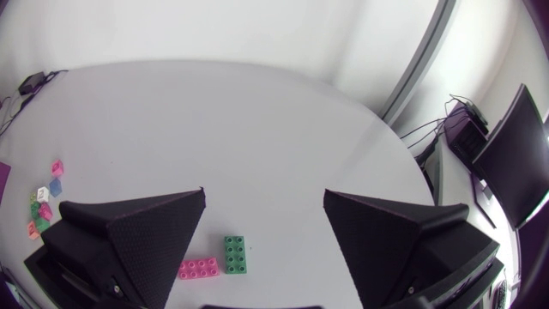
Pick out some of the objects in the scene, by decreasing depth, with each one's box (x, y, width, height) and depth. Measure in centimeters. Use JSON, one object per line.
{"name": "green toy brick", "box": [225, 236, 22, 38], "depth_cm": 27.3}
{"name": "pink toy brick", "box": [178, 258, 42, 22], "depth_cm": 24.2}

